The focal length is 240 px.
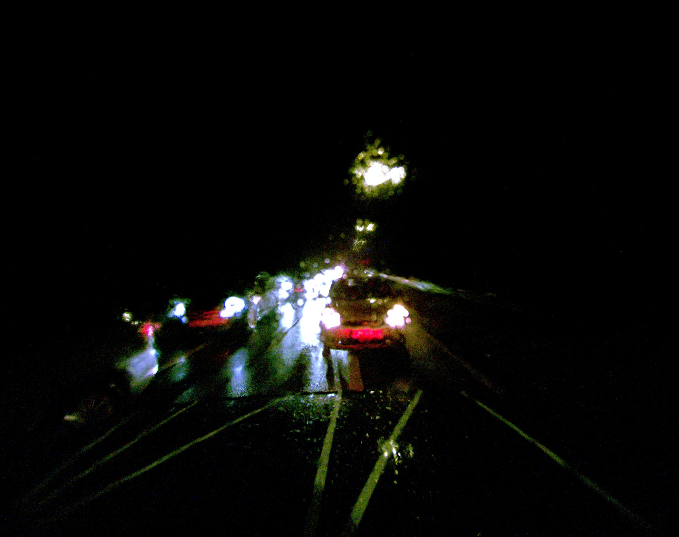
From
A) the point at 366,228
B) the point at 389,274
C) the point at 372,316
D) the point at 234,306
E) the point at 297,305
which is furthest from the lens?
the point at 366,228

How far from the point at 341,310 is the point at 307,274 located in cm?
941

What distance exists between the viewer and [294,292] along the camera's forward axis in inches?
533

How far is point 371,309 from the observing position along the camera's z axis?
177 inches

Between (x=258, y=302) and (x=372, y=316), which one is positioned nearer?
(x=372, y=316)

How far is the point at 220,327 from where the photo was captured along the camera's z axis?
5.59 m

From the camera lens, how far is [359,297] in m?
6.12

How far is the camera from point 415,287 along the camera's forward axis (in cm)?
1204

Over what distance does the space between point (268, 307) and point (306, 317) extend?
4.84 feet

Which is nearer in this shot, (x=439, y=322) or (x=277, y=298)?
(x=439, y=322)

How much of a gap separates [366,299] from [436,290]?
446 cm

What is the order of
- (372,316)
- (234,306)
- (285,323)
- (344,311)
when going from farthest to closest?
(285,323), (234,306), (344,311), (372,316)

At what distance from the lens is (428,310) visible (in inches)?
334

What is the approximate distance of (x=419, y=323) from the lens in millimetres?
6982

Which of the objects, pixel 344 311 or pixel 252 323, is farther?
pixel 252 323

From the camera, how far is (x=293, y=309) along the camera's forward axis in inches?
529

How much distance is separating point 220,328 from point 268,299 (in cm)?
226

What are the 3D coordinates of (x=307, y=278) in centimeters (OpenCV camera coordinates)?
(-191, 43, 1377)

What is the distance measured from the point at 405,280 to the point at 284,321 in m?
9.65

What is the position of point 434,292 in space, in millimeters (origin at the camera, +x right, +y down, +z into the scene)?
(3769, 851, 9618)

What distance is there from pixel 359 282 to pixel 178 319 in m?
4.41

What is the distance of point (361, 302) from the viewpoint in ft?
19.9

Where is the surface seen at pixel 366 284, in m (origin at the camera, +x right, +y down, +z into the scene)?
(0.59, 0.29, 5.39)
